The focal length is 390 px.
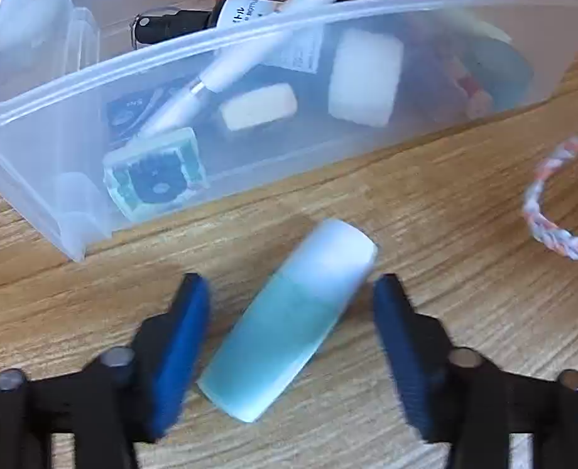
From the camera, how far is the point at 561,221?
0.14 meters

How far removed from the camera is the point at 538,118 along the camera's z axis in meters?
0.17

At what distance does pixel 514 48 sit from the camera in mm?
121

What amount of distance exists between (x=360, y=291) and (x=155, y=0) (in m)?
0.20

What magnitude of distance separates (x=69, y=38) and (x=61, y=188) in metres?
0.12

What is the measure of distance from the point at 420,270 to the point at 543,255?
0.06 metres

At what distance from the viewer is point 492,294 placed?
0.423 feet

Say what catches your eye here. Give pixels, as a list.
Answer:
- clear bin (229, 132)

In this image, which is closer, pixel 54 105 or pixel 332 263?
pixel 54 105

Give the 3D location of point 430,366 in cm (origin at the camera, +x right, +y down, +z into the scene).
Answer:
(3.1, 3.0, 7.7)

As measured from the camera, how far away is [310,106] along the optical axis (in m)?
0.12

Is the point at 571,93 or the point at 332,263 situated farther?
the point at 571,93

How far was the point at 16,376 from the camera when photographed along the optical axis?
0.07 metres

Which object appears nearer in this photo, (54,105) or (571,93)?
(54,105)

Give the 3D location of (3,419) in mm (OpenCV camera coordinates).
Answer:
(-56, 39, 55)

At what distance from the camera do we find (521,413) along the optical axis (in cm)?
6.5

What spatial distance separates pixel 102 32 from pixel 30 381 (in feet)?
0.68

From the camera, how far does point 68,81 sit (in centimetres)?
7.3
